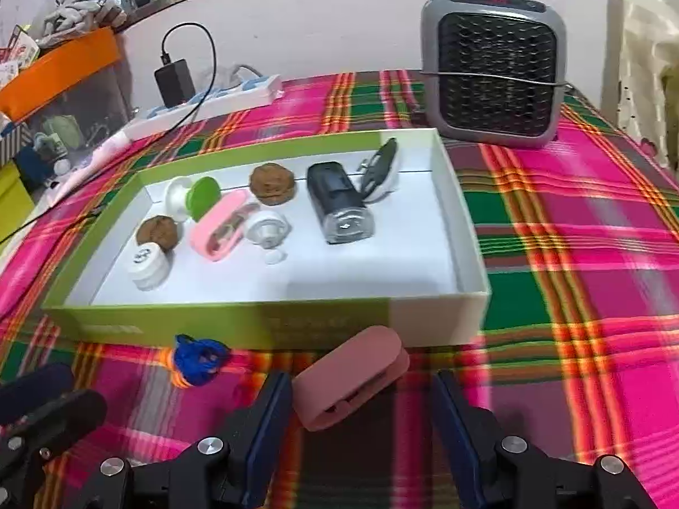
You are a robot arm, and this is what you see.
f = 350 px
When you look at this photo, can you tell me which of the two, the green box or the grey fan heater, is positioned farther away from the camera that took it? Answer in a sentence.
It's the grey fan heater.
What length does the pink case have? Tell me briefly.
Probably 44mm.
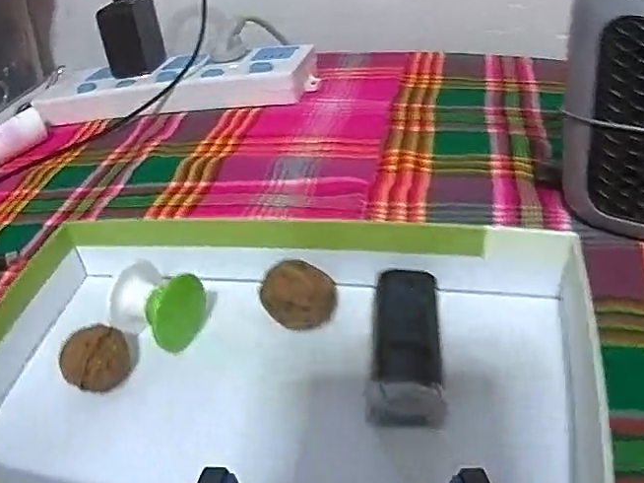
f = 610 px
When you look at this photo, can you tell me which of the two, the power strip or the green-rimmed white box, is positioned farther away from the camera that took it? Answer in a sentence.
It's the power strip.
